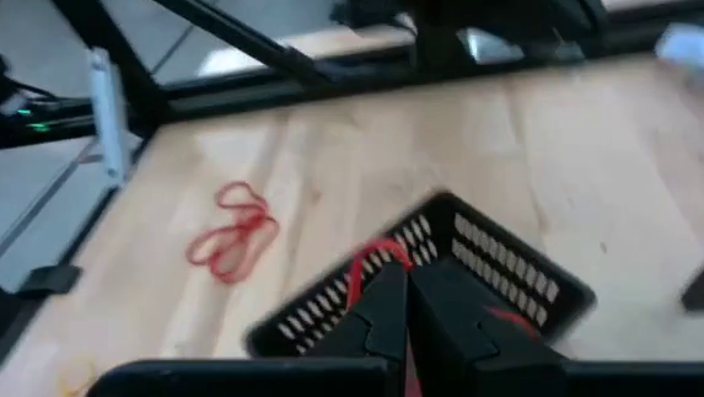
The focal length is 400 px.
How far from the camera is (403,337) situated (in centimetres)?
6.5

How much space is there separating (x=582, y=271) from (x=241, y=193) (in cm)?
30.0

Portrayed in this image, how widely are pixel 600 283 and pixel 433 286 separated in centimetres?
21.5

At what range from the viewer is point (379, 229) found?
1.044 feet

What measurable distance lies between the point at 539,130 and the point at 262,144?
28.2 centimetres

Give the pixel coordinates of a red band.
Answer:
[356,279]

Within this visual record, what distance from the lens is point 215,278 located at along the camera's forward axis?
0.33 meters

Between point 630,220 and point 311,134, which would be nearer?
point 630,220

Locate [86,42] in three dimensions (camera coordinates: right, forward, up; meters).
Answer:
(-0.291, 0.447, 0.171)

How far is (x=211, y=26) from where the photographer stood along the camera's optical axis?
1.393 ft

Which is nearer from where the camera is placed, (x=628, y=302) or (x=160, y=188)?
(x=628, y=302)

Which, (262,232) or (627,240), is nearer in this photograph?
(627,240)

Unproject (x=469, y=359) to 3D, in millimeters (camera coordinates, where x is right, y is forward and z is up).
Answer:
(17, 56, -23)

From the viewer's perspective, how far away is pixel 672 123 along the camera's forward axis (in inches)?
12.42

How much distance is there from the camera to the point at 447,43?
1.336 feet

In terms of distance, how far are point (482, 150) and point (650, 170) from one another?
12.7cm

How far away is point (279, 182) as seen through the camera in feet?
1.28

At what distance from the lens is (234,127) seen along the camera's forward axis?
482mm
